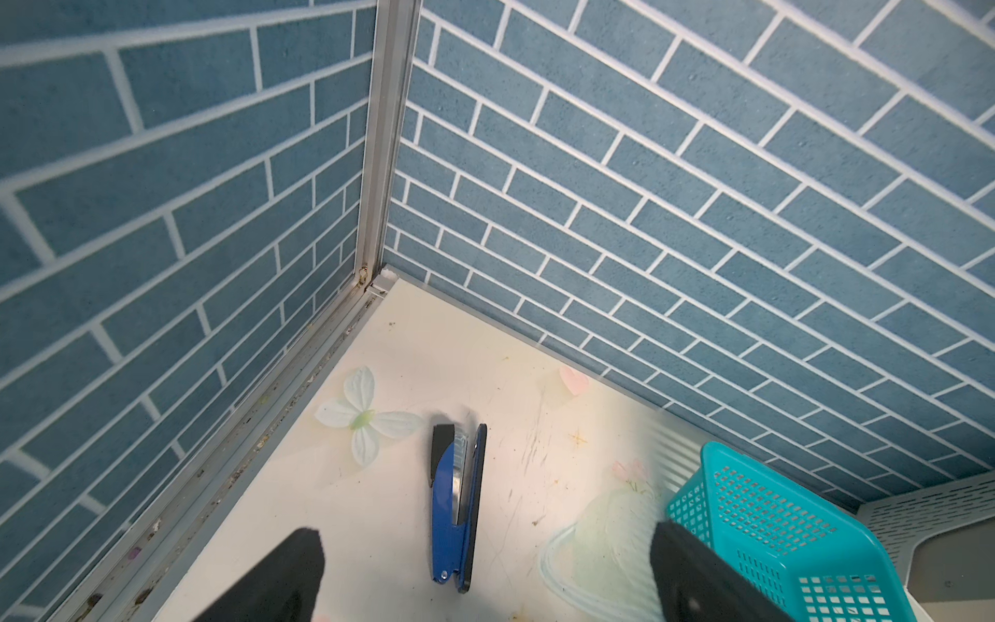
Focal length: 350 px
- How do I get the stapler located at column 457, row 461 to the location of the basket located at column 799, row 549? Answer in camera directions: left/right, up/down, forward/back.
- right by 44.9 centimeters / down by 13.5 centimeters / forward by 7.3 centimeters
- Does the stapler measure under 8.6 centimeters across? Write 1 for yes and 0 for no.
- 1
